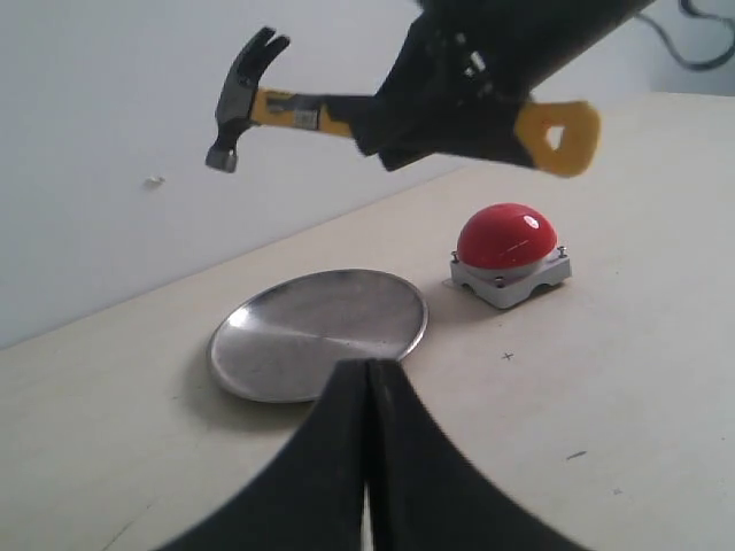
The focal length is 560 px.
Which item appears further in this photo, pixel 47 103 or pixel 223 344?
pixel 47 103

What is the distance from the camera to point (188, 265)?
2.321 feet

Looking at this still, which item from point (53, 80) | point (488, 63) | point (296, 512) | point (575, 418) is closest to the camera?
point (296, 512)

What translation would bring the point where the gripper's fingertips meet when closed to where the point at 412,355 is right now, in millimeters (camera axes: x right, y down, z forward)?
(38, 57, 357)

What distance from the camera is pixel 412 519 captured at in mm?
64

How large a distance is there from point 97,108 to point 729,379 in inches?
24.24

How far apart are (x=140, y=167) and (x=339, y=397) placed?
0.61 m

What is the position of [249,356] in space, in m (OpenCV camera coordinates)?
(-0.104, 0.096, 0.509)

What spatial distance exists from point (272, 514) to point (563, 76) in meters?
0.99

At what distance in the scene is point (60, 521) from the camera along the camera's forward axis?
386 mm

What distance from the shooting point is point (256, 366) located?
49.3 centimetres

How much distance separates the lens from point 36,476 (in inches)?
16.92

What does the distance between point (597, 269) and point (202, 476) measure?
0.40m

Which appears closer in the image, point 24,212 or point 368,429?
point 368,429

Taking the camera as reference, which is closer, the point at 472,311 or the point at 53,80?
the point at 472,311

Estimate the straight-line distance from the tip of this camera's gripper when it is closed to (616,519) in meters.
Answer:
0.26

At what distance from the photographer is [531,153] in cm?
32.7

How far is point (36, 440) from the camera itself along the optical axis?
47.0cm

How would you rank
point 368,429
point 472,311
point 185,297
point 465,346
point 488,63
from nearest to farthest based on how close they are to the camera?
point 368,429, point 488,63, point 465,346, point 472,311, point 185,297

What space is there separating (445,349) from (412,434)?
39.9 cm

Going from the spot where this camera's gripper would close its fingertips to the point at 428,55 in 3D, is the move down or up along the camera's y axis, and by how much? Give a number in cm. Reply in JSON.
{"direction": "up", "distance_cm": 13.9}

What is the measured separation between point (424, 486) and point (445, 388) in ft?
1.22

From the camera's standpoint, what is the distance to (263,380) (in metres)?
0.47

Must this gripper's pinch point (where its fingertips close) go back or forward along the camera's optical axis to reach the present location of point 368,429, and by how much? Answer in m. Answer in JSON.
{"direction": "back", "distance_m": 0.024}

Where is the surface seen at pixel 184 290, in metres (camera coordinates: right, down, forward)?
(-0.214, 0.049, 0.671)

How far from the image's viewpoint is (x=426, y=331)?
1.654 feet

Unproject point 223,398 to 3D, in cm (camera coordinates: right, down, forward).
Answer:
(-11.8, 12.4, 47.3)
